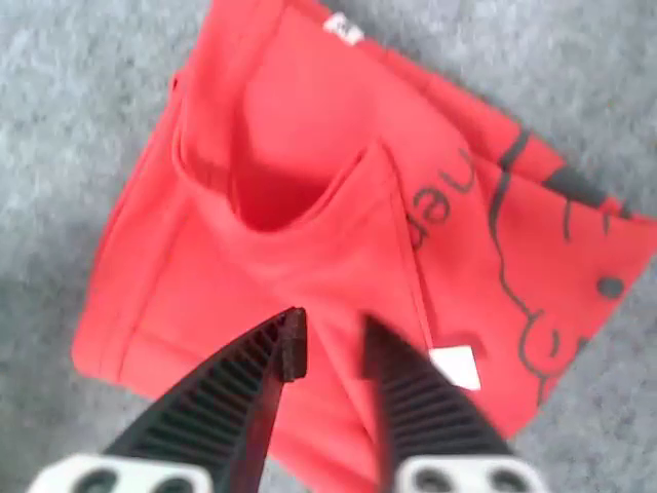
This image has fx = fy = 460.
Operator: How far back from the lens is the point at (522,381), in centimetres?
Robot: 18.2 cm
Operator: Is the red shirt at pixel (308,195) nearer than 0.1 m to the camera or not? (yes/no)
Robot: no
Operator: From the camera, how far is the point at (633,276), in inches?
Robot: 6.9 in
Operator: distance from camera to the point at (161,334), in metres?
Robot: 0.175 m
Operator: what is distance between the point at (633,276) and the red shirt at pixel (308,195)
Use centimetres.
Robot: 12.6 cm
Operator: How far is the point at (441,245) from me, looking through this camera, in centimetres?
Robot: 16.3 cm
